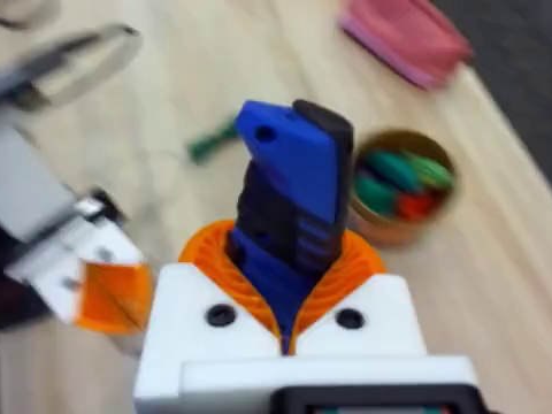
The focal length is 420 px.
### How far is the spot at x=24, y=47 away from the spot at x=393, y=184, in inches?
24.6

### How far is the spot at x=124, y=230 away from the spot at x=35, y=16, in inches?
17.0

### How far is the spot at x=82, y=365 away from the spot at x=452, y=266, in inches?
19.1

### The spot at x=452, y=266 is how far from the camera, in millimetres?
574

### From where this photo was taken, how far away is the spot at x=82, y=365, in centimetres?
49.5

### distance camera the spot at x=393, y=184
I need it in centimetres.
53.6

